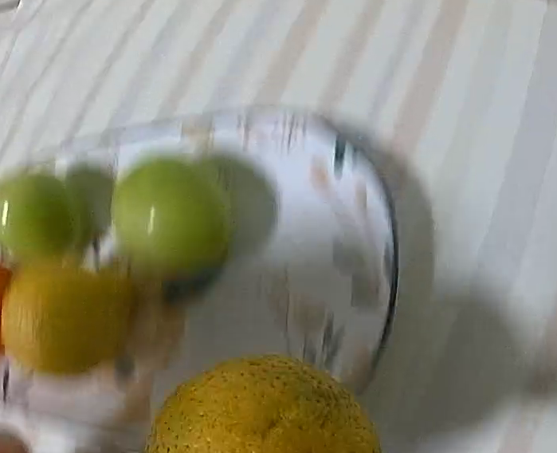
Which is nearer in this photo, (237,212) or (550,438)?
(550,438)

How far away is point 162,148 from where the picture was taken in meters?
0.256

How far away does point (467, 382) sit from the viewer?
0.605 feet

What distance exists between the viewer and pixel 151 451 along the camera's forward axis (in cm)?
9.9

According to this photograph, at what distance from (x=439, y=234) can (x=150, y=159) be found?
0.427 ft

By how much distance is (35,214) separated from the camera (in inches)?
9.24

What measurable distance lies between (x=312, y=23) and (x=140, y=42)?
0.130 meters

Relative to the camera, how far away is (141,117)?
0.305 m

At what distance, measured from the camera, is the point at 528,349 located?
18.0 centimetres

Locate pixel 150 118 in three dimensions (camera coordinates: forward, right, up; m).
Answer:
(0.301, -0.079, 0.070)

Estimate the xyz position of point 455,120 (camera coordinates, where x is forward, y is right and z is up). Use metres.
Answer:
(0.227, 0.085, 0.054)

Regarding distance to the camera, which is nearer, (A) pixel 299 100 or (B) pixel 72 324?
(B) pixel 72 324

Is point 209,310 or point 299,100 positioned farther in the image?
point 299,100

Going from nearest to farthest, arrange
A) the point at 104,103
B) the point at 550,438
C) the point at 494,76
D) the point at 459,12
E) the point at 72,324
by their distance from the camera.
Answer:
the point at 550,438 < the point at 72,324 < the point at 494,76 < the point at 459,12 < the point at 104,103

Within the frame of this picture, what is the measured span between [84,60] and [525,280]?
340 millimetres

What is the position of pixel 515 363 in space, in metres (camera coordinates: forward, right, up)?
(0.180, 0.098, -0.051)

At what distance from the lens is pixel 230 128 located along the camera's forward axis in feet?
0.787

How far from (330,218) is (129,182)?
0.294 feet

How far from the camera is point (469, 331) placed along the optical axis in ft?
0.629

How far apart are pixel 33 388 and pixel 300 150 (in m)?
0.195

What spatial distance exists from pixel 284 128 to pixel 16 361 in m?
0.165

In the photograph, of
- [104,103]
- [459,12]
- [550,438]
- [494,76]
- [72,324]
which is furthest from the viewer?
[104,103]

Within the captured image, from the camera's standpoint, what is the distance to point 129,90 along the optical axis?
0.320 metres
